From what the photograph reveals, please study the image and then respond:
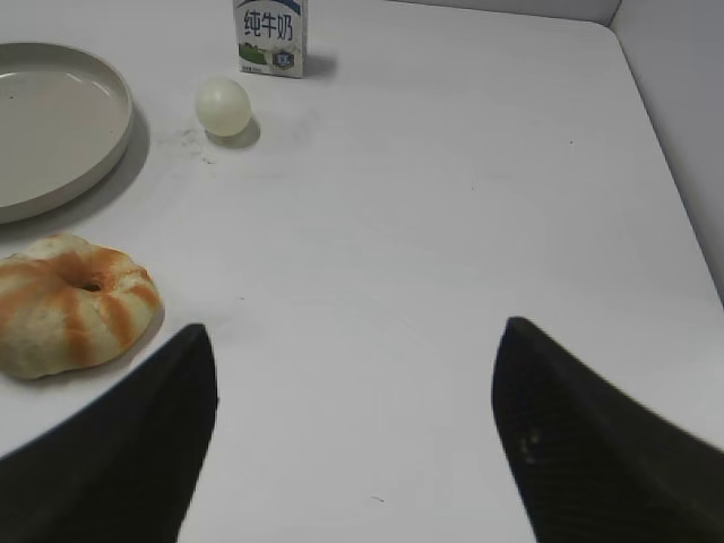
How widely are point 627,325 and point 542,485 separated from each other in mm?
333

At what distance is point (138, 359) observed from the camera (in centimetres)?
36.2

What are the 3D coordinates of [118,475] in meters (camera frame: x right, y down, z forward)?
(-0.033, 0.030, 0.075)

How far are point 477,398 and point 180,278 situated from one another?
22.7 centimetres

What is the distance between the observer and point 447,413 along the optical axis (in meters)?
0.35

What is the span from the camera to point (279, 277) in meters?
0.41

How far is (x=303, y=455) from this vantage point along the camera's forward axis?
33.1 centimetres

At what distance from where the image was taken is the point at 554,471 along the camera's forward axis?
9.2cm

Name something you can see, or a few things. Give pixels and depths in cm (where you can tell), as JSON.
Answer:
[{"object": "croissant", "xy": [69, 302], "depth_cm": 33.3}, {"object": "plate", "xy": [108, 140]}]

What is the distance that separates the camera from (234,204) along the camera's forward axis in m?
0.46

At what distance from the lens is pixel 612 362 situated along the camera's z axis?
0.38m

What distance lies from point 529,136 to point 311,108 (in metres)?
0.21

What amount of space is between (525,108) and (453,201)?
15.1cm

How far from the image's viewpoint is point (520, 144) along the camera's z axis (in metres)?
0.51

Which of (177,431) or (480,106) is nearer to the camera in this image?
(177,431)

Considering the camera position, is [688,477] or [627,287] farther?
[627,287]

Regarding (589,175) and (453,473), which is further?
(589,175)

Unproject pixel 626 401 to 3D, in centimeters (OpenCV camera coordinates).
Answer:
(4.1, 2.3, 8.7)
